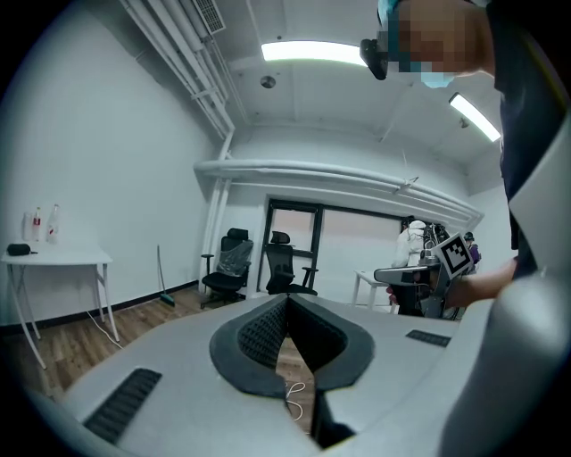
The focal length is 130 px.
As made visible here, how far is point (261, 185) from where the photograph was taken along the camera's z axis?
228.0 cm

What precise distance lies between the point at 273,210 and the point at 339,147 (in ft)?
5.427

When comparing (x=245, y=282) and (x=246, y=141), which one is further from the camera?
(x=246, y=141)

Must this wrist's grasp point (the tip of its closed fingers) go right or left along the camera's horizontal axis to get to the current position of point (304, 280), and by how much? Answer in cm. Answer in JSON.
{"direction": "right", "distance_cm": 25.5}

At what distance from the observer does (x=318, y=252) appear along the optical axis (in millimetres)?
2353

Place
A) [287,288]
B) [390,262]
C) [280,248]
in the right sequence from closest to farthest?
[287,288] < [280,248] < [390,262]

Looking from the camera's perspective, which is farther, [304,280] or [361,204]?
[361,204]

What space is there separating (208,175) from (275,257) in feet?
6.012

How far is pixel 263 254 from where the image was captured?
2.466 meters

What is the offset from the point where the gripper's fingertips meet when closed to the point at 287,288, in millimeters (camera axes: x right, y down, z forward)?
(8, 798, 1650)

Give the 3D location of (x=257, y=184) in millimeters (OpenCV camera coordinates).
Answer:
(-516, -761, 2291)

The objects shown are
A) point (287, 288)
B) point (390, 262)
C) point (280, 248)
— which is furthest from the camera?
point (390, 262)

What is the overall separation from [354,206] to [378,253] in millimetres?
1015

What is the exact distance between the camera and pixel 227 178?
2109 millimetres

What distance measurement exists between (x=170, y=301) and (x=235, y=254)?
115.5cm

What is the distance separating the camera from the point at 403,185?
1.509 m

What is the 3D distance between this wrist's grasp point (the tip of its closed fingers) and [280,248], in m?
1.868

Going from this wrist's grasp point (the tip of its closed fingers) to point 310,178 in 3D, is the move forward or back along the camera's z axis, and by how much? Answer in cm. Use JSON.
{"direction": "forward", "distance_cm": 176.9}

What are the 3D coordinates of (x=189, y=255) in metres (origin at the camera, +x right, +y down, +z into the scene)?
(-1.697, 0.500, 2.035)

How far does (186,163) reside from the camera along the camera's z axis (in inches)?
66.18

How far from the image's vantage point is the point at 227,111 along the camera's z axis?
1978mm

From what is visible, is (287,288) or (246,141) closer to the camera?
(287,288)

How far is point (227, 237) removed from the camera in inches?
83.39

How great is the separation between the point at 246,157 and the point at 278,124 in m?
0.903

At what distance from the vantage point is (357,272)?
1.796m

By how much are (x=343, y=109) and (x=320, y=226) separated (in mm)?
2148

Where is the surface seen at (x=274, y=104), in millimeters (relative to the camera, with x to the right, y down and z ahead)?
(-219, -2201, 1920)
